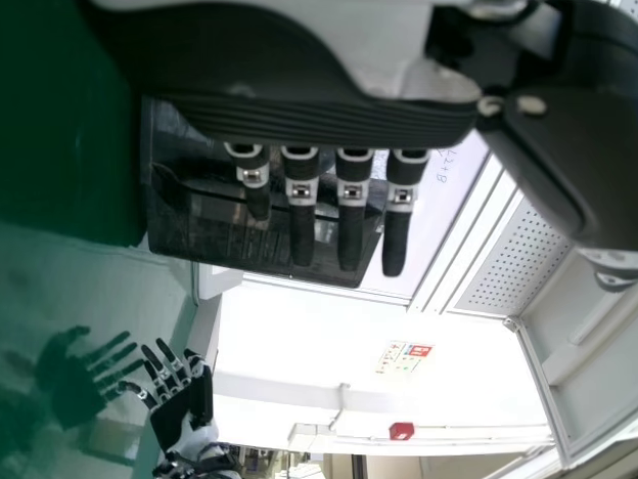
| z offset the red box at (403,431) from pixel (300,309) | 0.296m. |
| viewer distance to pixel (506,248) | 0.915m. |
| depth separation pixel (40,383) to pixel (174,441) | 0.164m. |
